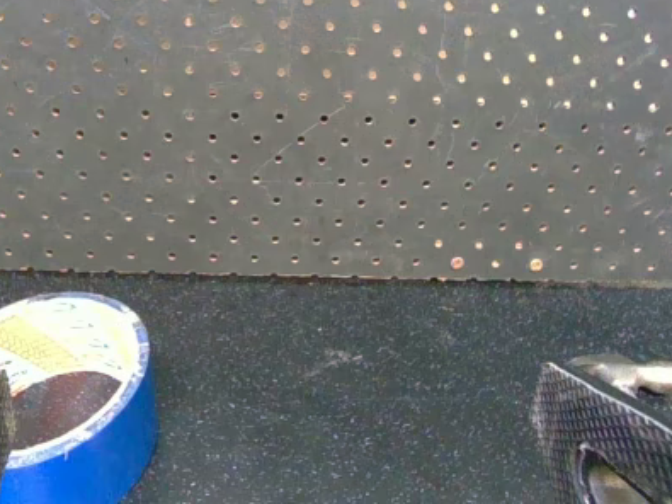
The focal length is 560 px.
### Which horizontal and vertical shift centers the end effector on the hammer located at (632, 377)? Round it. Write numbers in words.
seven inches to the right and five inches down

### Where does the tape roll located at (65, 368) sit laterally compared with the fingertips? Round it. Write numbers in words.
four inches to the left

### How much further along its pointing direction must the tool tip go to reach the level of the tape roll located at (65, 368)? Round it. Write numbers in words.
five inches

